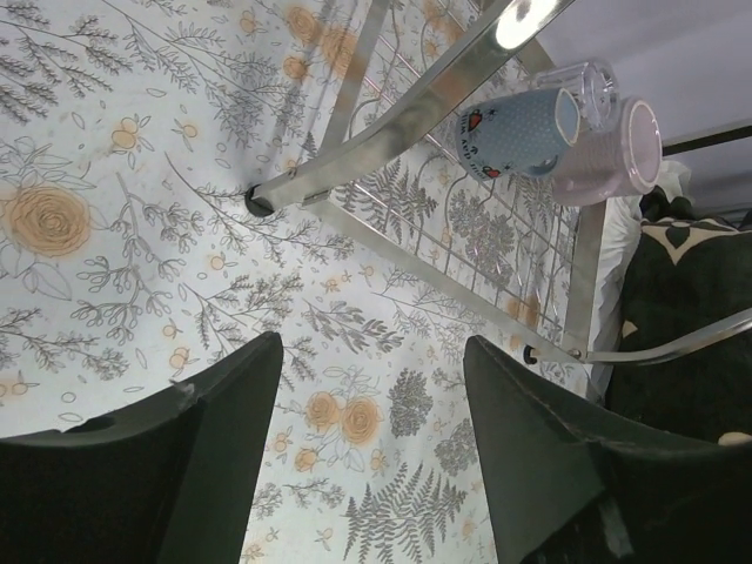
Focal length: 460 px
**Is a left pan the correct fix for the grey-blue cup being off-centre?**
no

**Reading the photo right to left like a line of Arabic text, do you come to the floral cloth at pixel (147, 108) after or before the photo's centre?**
after

